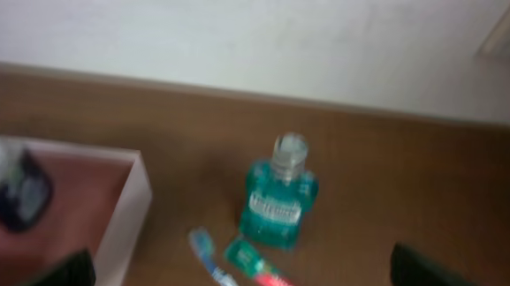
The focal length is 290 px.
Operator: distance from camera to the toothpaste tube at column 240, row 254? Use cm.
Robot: Roughly 8.6 cm
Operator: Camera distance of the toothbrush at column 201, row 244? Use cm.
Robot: Roughly 37.7 cm
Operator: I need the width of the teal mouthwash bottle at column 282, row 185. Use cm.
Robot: Roughly 7.3 cm
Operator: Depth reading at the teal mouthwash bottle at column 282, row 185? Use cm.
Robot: Roughly 28.8 cm
